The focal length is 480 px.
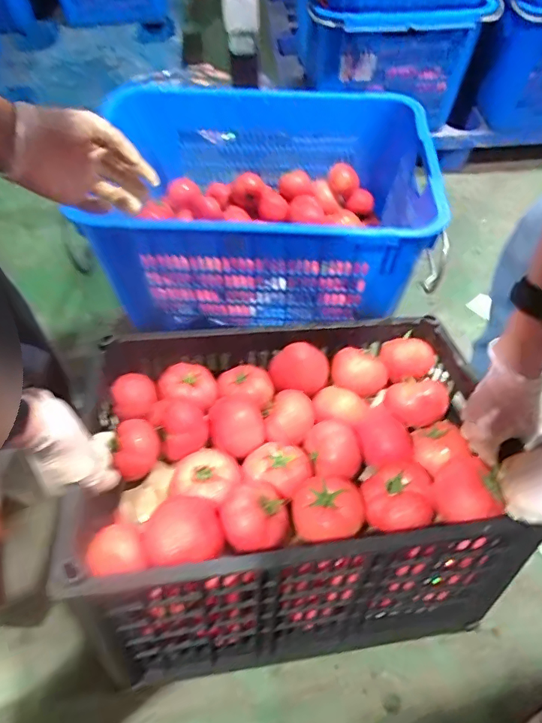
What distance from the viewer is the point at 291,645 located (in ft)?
2.101

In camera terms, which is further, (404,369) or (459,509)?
(404,369)

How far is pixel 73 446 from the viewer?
0.481m

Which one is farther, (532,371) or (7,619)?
(7,619)

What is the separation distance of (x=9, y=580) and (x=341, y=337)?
0.799 m

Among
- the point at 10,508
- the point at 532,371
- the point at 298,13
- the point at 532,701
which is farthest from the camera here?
the point at 298,13

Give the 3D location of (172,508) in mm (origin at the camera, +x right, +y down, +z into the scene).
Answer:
(-103, 154, 503)

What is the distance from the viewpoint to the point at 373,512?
1.749ft

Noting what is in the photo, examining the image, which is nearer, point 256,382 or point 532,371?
point 532,371

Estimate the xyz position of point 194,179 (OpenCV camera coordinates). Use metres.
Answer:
(-0.169, -0.403, 1.078)

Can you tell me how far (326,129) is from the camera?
41.80 inches

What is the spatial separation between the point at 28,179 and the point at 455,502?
55.9cm

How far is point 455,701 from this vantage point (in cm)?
76.6

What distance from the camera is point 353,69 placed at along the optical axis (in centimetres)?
110.9

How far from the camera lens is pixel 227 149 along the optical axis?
1.042 metres

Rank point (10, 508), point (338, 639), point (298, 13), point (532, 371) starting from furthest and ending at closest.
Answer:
1. point (298, 13)
2. point (10, 508)
3. point (338, 639)
4. point (532, 371)

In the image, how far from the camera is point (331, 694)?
2.525ft

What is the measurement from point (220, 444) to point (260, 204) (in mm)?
591

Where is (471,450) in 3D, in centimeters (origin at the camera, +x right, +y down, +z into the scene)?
(25.2, 11.2, 59.6)

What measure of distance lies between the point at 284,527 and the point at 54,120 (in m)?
0.473

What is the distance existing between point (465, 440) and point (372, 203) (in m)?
0.647

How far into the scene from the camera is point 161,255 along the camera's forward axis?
825 mm

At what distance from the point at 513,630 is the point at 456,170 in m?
1.042
